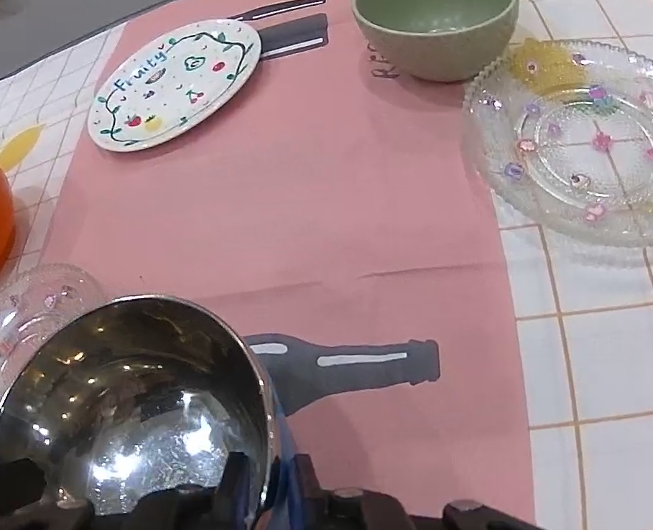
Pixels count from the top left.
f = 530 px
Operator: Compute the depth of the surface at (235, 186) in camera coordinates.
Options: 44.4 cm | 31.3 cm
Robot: 31.3 cm
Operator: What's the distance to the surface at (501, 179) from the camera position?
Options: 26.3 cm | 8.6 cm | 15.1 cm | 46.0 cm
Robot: 26.3 cm
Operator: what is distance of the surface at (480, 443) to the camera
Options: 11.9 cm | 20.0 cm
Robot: 20.0 cm
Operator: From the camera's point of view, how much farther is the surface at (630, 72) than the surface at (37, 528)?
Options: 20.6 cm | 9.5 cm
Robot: 20.6 cm
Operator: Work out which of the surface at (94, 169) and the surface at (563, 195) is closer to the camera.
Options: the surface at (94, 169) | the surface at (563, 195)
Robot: the surface at (563, 195)
